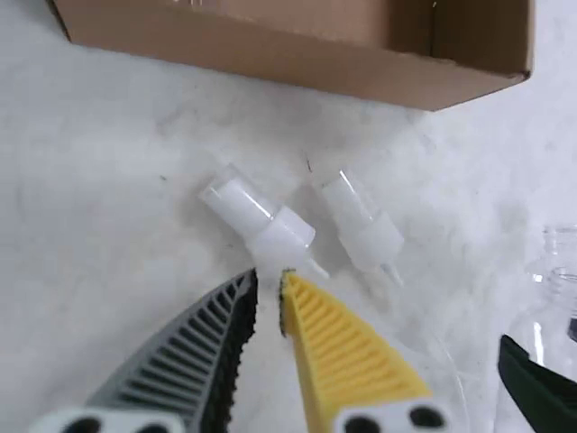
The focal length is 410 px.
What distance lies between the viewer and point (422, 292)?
205 millimetres

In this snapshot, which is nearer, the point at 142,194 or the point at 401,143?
the point at 142,194

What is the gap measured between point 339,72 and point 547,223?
16.3cm

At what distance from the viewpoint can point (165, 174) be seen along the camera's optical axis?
16.5cm

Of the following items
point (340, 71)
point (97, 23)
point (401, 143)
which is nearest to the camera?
point (97, 23)

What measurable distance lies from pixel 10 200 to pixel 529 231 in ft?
0.831

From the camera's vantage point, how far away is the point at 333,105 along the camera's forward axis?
0.636 feet

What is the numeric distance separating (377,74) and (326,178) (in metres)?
0.050

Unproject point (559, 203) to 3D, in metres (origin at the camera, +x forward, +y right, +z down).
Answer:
(0.244, 0.161, -0.008)

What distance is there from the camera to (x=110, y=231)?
15.6 centimetres

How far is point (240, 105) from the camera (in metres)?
0.178

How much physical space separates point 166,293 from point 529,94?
9.12 inches

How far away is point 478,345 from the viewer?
21.6 cm

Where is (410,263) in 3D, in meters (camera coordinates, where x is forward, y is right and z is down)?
(0.204, 0.061, 0.023)

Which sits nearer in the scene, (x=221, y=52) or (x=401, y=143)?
(x=221, y=52)

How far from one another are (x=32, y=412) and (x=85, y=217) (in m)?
0.070

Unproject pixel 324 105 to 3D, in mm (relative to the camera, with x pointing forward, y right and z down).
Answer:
(192, 16, -52)

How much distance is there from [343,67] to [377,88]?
2.9 centimetres

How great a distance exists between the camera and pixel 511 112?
0.774 feet

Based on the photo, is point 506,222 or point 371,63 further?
point 506,222

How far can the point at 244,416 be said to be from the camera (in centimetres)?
16.9

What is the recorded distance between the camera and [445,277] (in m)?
0.211

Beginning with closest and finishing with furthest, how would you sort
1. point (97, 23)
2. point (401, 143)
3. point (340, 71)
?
point (97, 23) < point (340, 71) < point (401, 143)
